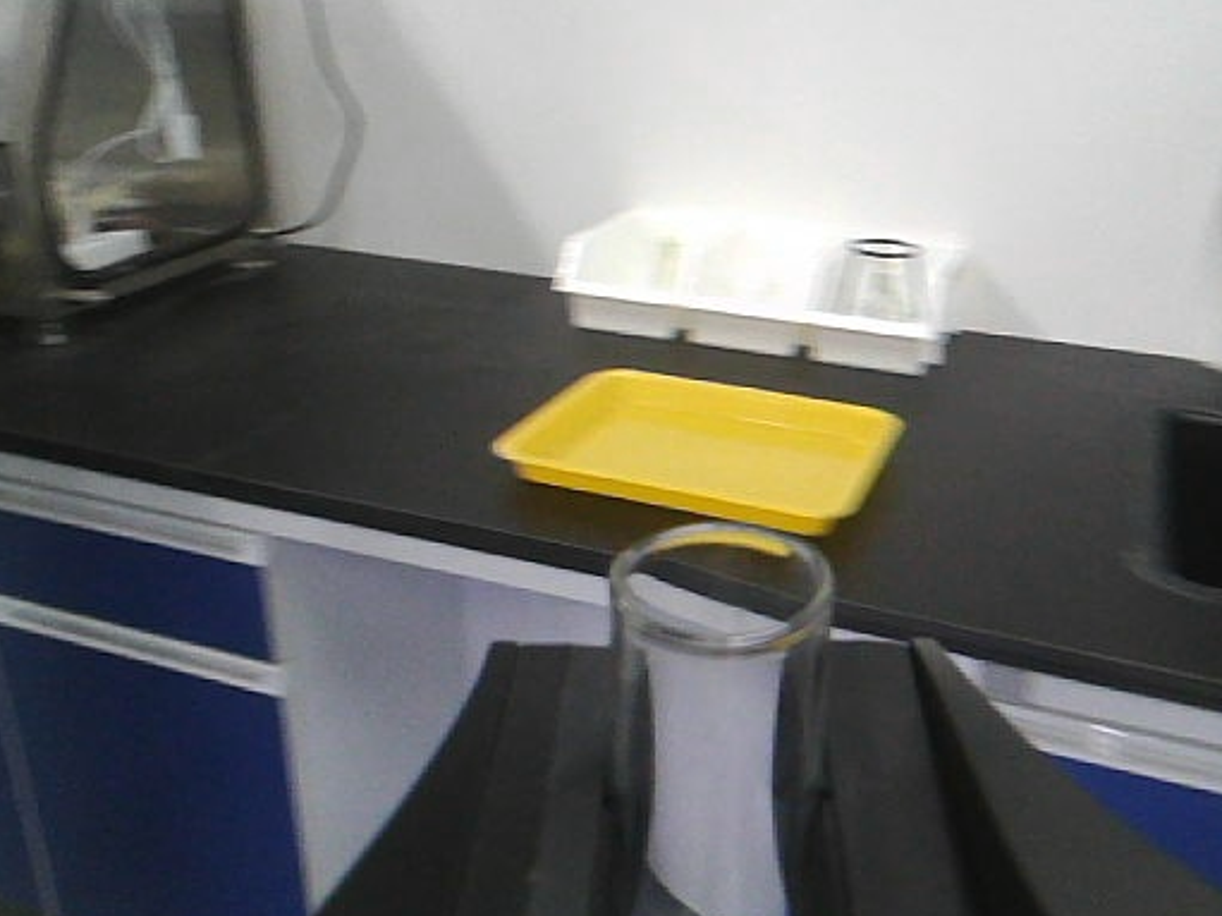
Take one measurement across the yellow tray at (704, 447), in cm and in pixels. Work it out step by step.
Physical span ≈ 33.8 cm
Edge pixels: (525, 418), (874, 476)
Span in the image = √((874 - 525)² + (476 - 418)²) = 354 px
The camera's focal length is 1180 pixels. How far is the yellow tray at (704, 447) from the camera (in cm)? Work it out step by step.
Depth = focal length · physical span / span in the image = 1180 · 33.8 / 354 = 112.7 cm
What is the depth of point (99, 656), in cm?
123.9
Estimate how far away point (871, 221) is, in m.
1.553
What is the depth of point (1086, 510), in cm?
106.1
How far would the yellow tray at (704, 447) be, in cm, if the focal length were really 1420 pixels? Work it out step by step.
Depth = focal length · physical span / span in the image = 1420 · 33.8 / 354 = 135.6 cm
